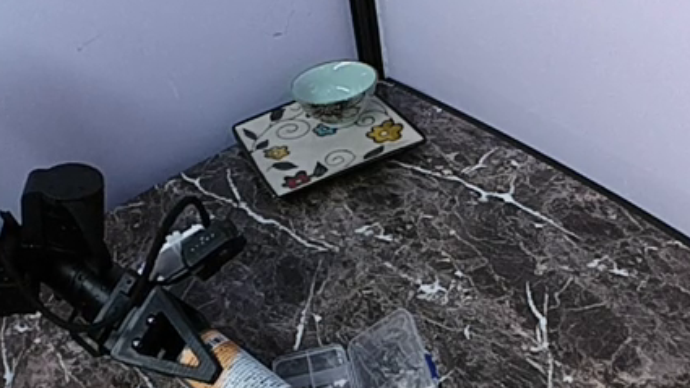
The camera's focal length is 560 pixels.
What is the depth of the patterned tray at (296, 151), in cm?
77.8
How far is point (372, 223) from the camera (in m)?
0.617
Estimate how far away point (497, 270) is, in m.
0.540
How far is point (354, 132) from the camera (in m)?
0.741
